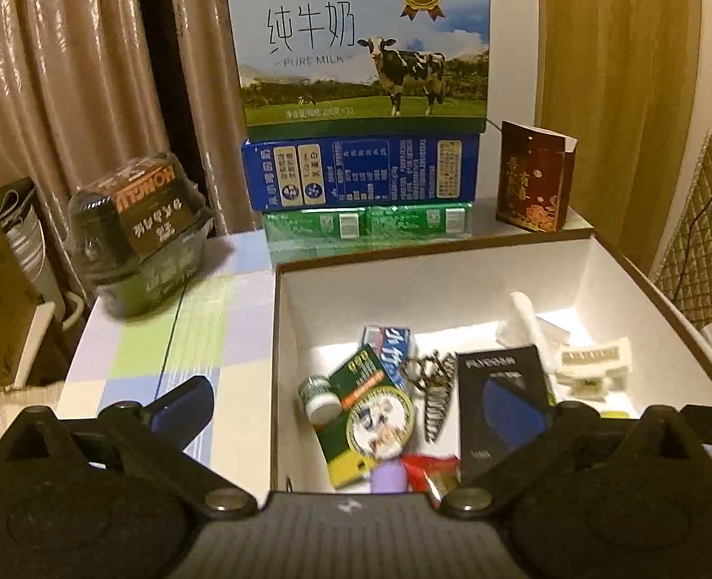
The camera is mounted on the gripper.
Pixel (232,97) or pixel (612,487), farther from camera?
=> Pixel (232,97).
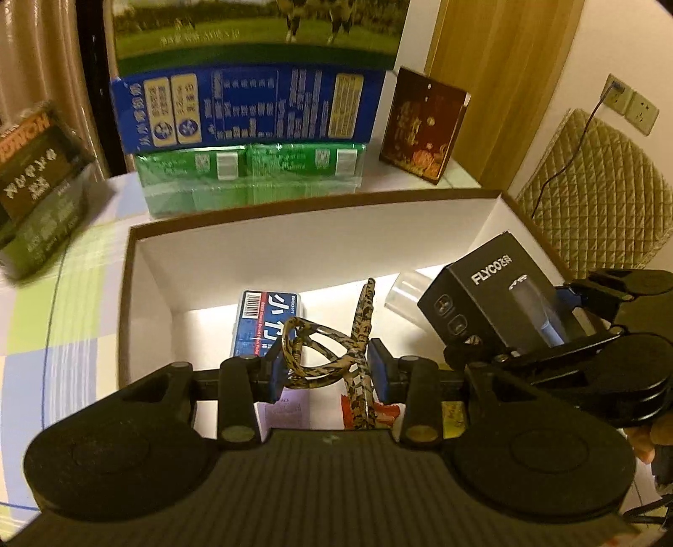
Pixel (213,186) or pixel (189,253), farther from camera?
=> Pixel (213,186).
